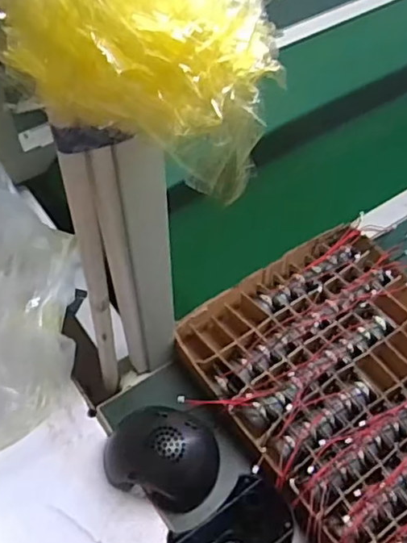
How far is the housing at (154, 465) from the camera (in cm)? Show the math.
Edges: (103, 459), (219, 459)
Real span ≈ 13.3 cm
Span in pixels = 219 − 103 = 116 px
Focal length ≈ 580 px
Depth = focal length × real span / span in pixels = 580 × 13.3 / 116 = 66.5 cm
